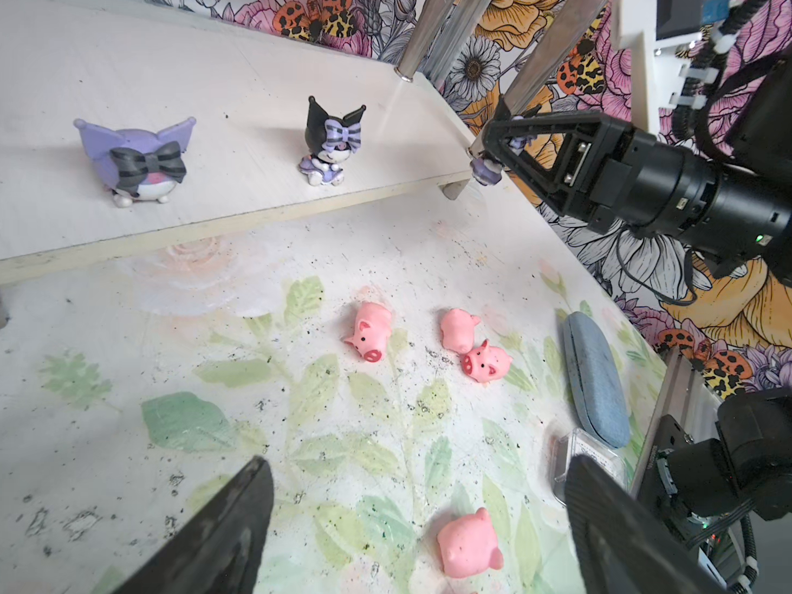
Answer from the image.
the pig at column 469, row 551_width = 4 centimeters
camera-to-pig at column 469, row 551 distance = 23 centimeters
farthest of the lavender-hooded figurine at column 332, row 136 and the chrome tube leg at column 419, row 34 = the chrome tube leg
